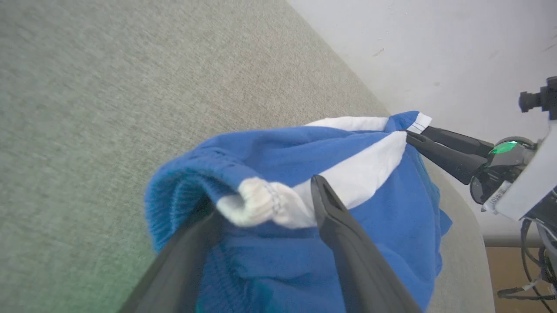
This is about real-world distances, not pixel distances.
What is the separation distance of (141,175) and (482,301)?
1.751 ft

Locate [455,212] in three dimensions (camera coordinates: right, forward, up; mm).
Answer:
(310, 363, -109)

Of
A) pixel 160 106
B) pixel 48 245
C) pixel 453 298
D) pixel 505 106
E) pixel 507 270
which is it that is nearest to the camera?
pixel 48 245

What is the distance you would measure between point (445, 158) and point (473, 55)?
245 millimetres

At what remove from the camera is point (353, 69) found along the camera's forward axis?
0.42m

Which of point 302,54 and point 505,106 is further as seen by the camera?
point 505,106

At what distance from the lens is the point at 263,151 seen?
129 millimetres

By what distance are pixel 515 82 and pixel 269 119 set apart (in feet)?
1.52

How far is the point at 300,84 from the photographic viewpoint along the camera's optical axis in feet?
0.61

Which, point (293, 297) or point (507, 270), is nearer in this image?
point (293, 297)

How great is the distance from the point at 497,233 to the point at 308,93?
108.7cm

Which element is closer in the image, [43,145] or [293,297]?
[43,145]

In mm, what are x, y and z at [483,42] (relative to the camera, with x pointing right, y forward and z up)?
(317, 311, 166)

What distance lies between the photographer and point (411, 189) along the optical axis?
20.5cm

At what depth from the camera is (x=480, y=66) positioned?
0.34m

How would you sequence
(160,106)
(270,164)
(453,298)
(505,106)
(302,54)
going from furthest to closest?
(505,106) > (453,298) > (302,54) > (270,164) > (160,106)

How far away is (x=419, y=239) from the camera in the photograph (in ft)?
0.60

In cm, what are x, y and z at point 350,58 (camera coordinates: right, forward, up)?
(13.9, 40.5, 17.6)

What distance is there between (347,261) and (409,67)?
42.9cm

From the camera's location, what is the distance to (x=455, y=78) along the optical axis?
0.37 metres

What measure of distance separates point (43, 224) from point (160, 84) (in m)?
0.08

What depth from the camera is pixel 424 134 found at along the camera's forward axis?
0.834 feet

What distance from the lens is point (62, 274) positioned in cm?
7.1
